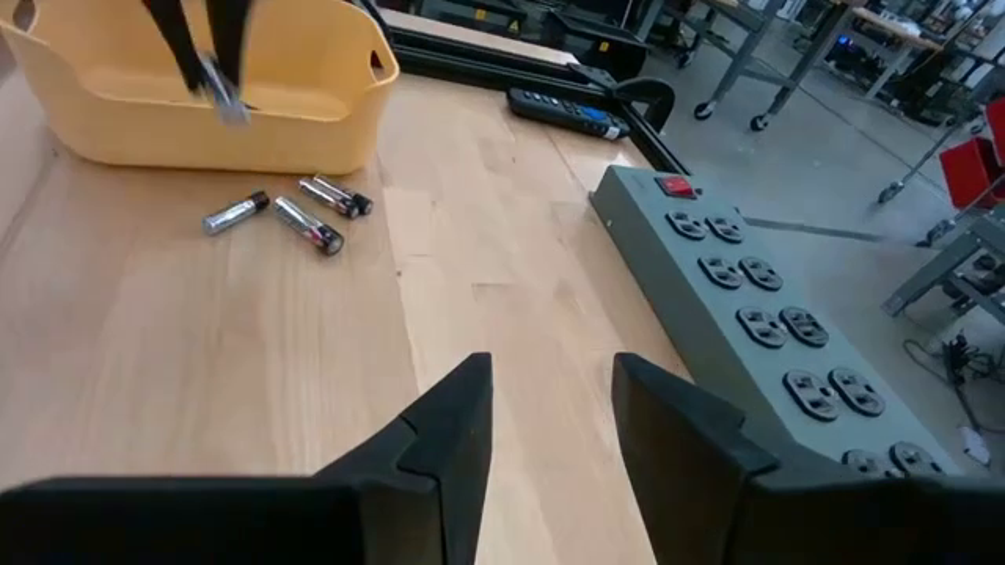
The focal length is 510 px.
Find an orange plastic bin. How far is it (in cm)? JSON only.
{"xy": [91, 54], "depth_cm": 33.4}
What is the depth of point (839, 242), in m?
2.550
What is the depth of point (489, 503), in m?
0.229
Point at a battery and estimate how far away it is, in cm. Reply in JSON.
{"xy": [253, 204], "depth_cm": 30.7}
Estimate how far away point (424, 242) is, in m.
0.342
